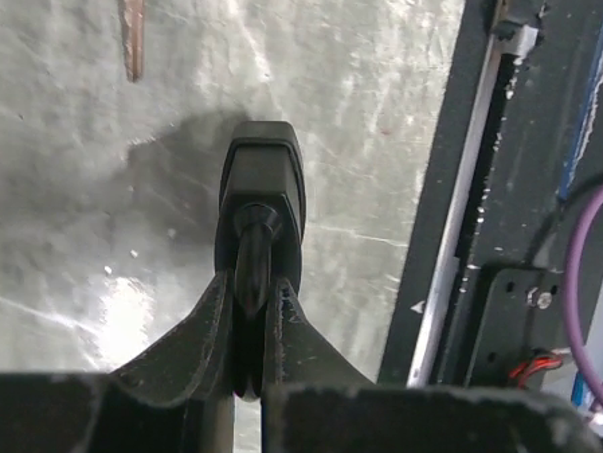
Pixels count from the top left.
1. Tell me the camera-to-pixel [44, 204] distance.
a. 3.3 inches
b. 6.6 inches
b. 6.6 inches
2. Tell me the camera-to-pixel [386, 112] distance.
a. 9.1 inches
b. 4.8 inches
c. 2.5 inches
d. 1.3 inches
a. 9.1 inches
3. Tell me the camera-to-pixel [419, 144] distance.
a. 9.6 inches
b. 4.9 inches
a. 9.6 inches
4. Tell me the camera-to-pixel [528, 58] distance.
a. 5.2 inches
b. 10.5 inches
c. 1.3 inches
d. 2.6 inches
b. 10.5 inches
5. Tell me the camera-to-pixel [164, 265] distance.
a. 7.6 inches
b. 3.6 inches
a. 7.6 inches
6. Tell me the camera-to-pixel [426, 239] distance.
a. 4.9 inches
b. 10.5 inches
b. 10.5 inches
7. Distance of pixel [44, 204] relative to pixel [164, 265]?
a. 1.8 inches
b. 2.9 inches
a. 1.8 inches
